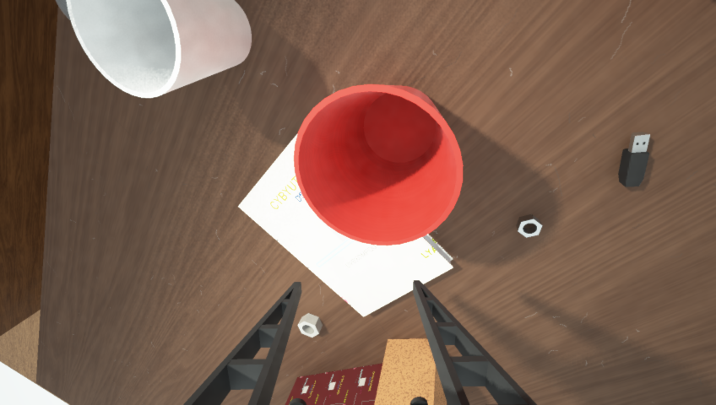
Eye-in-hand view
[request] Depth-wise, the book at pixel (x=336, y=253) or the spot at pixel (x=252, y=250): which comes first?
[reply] book at pixel (x=336, y=253)
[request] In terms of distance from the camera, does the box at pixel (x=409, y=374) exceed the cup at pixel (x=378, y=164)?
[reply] yes
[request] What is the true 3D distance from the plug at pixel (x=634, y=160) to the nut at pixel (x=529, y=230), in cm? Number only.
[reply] 8.4
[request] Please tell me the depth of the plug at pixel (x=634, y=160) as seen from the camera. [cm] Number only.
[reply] 20.3
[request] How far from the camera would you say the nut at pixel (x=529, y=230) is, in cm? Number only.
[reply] 25.4
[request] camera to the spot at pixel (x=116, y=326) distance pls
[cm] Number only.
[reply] 55.4
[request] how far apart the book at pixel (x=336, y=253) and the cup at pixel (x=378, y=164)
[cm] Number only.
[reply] 11.2
